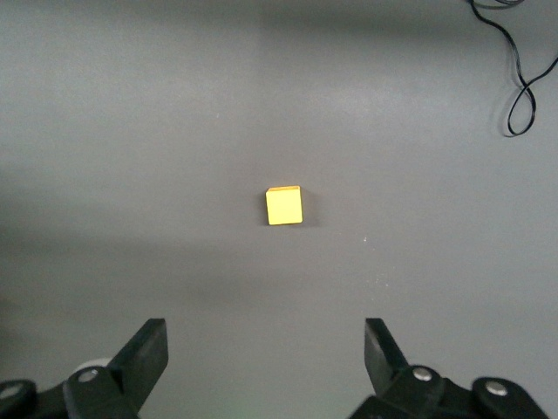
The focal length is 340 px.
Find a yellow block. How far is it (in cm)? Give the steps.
Position in the image: (283, 200)
Edges: (282, 187), (285, 224)
Size in the image = √((285 - 282)² + (224 - 187)²) = 37 px
Physical size ≈ 5.5 cm
Distance = focal length · physical size / size in the image = 340 · 5.5 / 37 = 50.5 cm
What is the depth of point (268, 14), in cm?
50.4
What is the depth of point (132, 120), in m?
0.54
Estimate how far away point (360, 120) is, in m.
0.53
